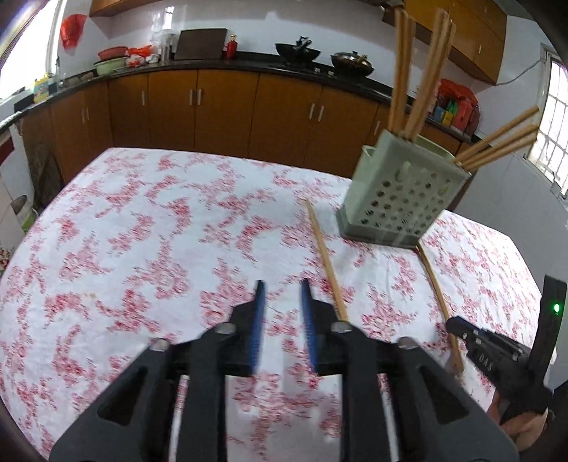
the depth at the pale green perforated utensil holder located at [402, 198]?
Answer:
about 221 mm
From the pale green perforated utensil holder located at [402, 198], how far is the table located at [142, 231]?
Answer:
about 295 mm
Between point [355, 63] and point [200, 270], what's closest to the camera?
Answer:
point [200, 270]
